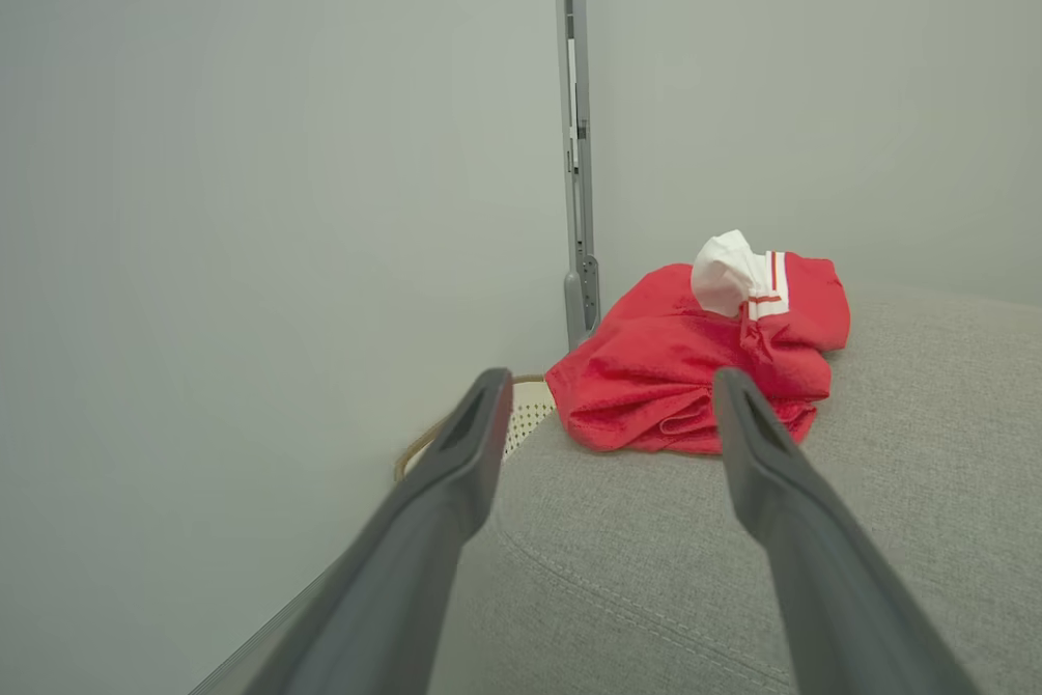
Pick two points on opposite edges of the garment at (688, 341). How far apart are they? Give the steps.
True size ≈ 19.7 cm
Edges: (588, 338), (844, 346)
Apparent size = sqrt((844 - 588)^2 + (346 - 338)^2) = 256 px
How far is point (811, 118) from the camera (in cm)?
76.9
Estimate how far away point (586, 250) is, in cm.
107.1
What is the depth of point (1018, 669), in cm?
20.6
